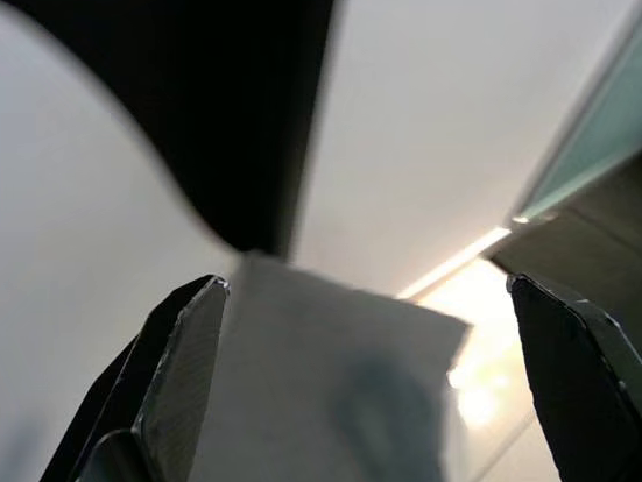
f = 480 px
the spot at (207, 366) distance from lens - 9.7 centimetres
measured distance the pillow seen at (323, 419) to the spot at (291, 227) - 26.6 centimetres
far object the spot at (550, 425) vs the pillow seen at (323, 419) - the pillow seen at (323, 419)
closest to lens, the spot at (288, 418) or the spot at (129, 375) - the spot at (129, 375)
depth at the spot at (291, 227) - 61.7 centimetres
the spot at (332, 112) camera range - 53.8 centimetres
